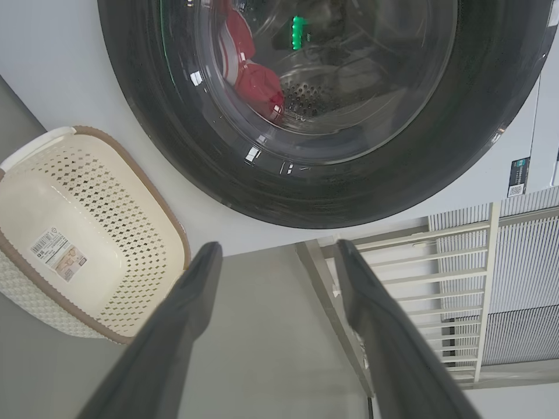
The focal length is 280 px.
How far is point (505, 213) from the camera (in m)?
1.49
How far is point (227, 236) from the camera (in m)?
0.56
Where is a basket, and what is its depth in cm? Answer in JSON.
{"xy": [69, 233], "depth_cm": 48.6}
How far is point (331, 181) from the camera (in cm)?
42.3
